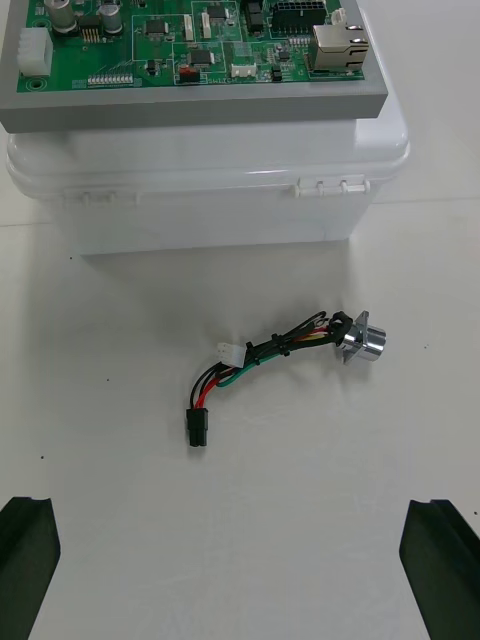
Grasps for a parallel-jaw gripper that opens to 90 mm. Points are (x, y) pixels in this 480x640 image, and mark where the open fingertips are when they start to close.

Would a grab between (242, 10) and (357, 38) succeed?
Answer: No

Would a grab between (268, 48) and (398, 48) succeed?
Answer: Yes

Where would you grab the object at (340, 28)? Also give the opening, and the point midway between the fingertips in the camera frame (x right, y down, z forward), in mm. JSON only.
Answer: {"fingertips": [[276, 39], [395, 71]], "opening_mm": 63, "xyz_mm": [52, -136, 199]}

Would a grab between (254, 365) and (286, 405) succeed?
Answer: No

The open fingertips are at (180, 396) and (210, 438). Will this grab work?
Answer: No

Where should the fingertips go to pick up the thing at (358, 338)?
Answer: [[264, 310], [301, 385]]

